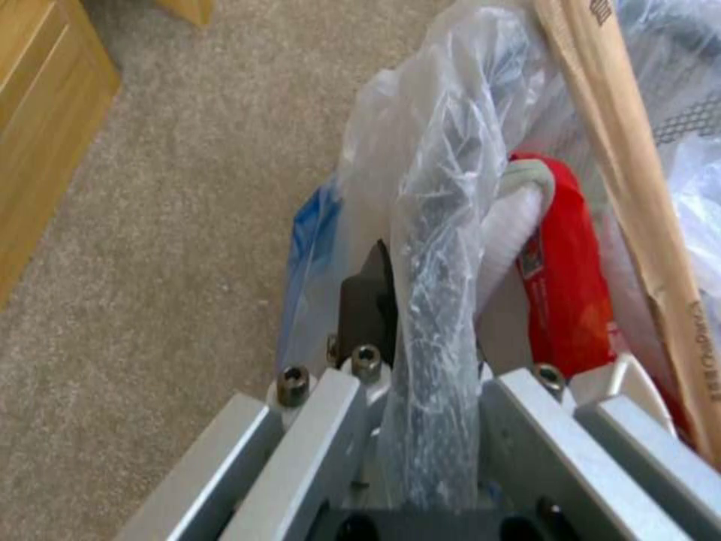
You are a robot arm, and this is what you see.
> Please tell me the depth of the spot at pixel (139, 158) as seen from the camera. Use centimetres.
35 centimetres
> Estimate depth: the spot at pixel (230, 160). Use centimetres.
36 centimetres
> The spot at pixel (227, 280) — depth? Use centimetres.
34 centimetres
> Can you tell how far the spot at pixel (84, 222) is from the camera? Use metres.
0.32 metres
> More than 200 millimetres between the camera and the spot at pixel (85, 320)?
yes
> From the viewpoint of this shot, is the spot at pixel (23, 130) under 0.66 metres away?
yes
